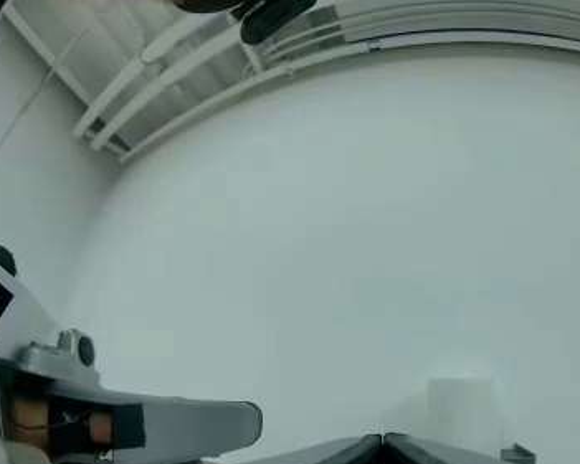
Q1. How far is the point at (461, 131) from where the picture was taken?
A. 338 mm
B. 574 mm
A1. B. 574 mm

Q2. Which of the point at (569, 402) and the point at (275, 190) is at the greater distance from the camera?
A. the point at (275, 190)
B. the point at (569, 402)
A2. A. the point at (275, 190)

Q3. Depth reading at the point at (308, 230)?
A. 1241 mm
B. 854 mm
C. 405 mm
D. 588 mm
A3. D. 588 mm

Q4. For this image, determine the depth of the point at (413, 350).
A. 148 mm
B. 319 mm
C. 68 mm
D. 689 mm
A4. B. 319 mm

Q5. depth from camera for the point at (341, 139)
A. 159 mm
B. 72 mm
C. 348 mm
D. 763 mm
A5. D. 763 mm

